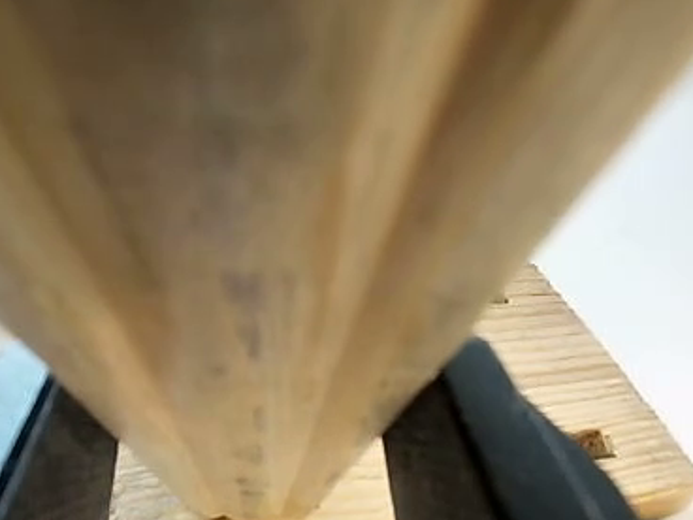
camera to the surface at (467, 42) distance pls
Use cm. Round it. 5
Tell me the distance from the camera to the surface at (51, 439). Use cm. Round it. 6
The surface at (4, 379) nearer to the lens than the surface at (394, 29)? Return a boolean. False
